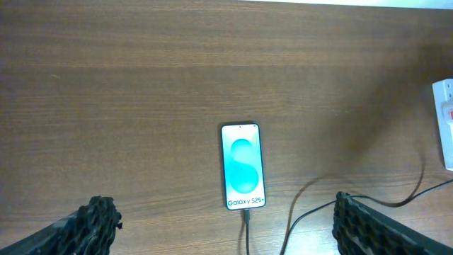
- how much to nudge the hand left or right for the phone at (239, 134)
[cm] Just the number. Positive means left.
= -2.4
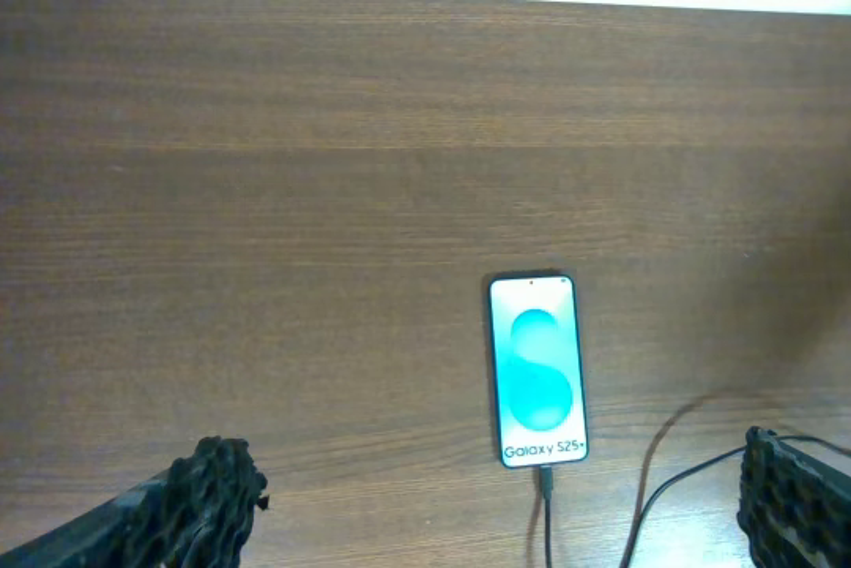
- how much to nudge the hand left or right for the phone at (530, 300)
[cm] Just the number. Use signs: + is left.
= -2.4
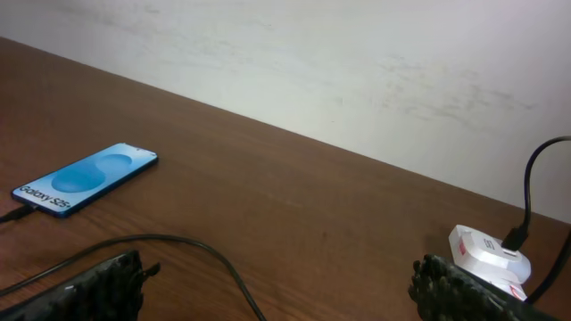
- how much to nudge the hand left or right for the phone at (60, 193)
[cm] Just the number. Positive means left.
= 25.7
